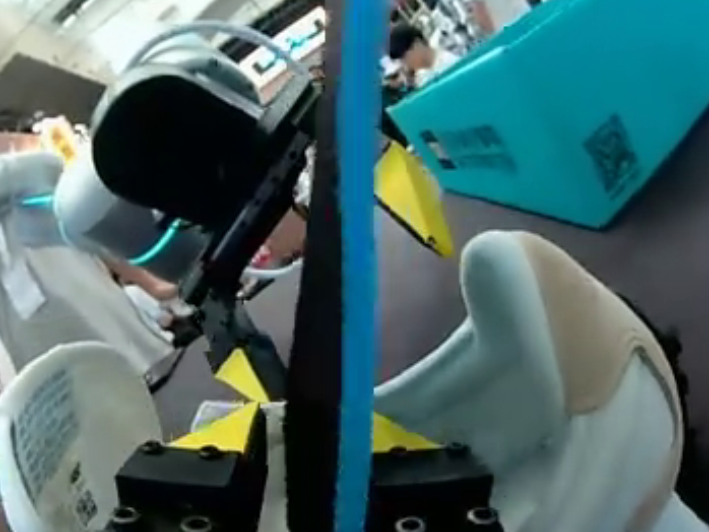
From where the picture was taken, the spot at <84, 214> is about 31.9 cm away.
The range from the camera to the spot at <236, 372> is 17.7 cm.
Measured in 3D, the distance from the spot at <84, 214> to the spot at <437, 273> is 32.9 cm.
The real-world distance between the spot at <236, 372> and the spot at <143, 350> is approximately 85.1 cm.
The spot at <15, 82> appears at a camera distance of 397.8 cm.
